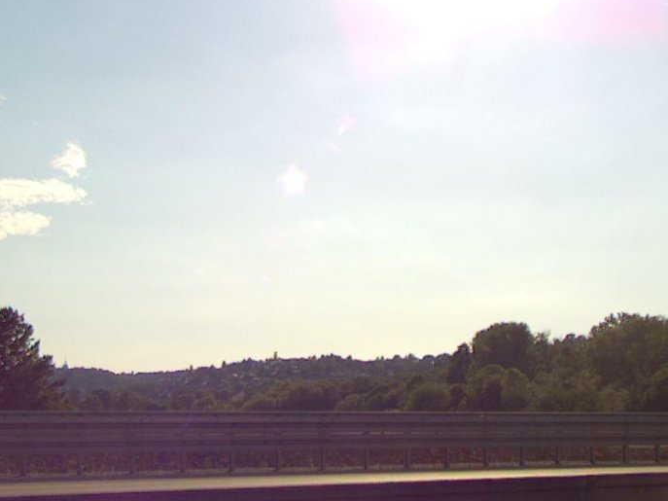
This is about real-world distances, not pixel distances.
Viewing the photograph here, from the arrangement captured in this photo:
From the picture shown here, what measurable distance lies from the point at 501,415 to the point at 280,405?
538 centimetres

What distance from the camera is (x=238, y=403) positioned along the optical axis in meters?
18.2

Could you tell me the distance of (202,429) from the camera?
17656 millimetres

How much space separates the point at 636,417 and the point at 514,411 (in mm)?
3493

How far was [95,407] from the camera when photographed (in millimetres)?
16715

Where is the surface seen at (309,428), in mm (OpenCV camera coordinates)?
(-510, 3372, 18831)

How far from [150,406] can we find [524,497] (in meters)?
9.16

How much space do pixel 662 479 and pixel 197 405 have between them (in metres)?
9.62

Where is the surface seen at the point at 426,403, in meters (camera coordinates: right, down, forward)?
(1.91, 3.10, 20.40)

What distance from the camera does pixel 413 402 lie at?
791 inches

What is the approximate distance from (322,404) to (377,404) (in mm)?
1277

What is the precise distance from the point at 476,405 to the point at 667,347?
10958 millimetres

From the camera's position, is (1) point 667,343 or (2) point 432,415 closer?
(1) point 667,343

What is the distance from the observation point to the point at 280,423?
60.8 ft

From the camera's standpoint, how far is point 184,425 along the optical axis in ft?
57.3

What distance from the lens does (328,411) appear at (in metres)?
19.1

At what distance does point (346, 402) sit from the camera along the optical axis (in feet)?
63.3

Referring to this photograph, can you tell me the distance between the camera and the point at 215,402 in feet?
59.2

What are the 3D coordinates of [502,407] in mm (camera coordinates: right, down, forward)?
(3626, 3310, 21389)
